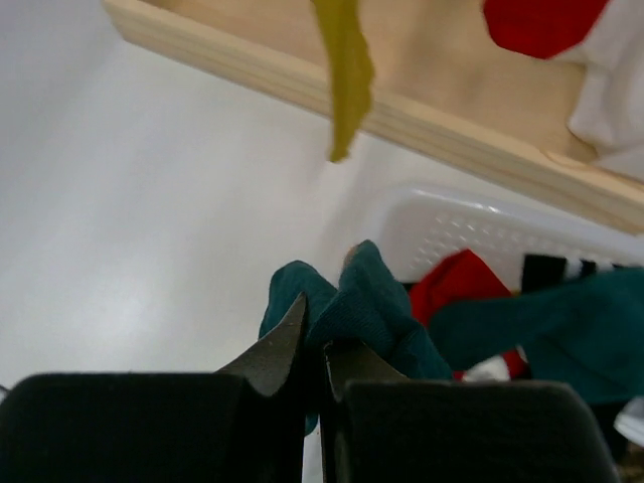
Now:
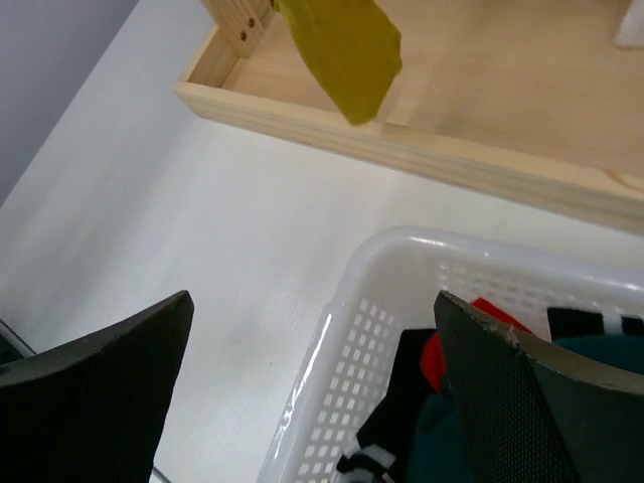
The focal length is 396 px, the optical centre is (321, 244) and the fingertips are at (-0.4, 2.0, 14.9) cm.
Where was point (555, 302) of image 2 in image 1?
[531, 250]
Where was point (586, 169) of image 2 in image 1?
[527, 146]
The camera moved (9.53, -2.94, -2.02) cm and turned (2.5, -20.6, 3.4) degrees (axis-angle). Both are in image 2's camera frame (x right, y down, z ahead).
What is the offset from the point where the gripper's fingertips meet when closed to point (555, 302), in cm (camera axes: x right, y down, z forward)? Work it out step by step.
Match in image 1: (531, 250)
Lens distortion: small
Corrected for the turn = (531, 250) rotated by (-2.5, 20.6, -3.4) degrees = (770, 251)
Shift in x = 770 - 555 = 215 px
Pixels from centre = 770 - 321 = 449 px
Depth = (focal length * move right - pixels from centre * move ahead) / shift = (396 * 9.53 - 449 * (-2.02)) / 215 = (3773.88 - (-906.98)) / 215 = 4680.86 / 215 = 21.8 cm
Right of the camera ≈ 13.1 cm
Down from the camera ≈ 3.2 cm
From the fingertips = (right, down, depth) - fingertips = (13.1, 3.2, 21.8) - (-0.4, 2.0, 14.9) = (13.5, 1.2, 6.9) cm
If I closed now, would that point be between the fingertips? no
